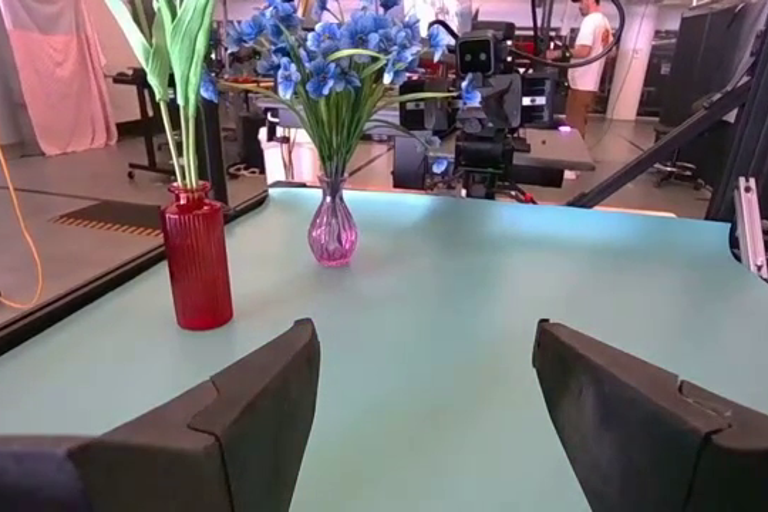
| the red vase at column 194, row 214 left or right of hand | Left |
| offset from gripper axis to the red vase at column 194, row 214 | Left by 17.9 centimetres and down by 4.2 centimetres |
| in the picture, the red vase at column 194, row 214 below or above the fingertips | Above |
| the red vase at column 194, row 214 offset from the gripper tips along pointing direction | 28.8 centimetres |
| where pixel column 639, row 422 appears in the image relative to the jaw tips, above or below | Below |
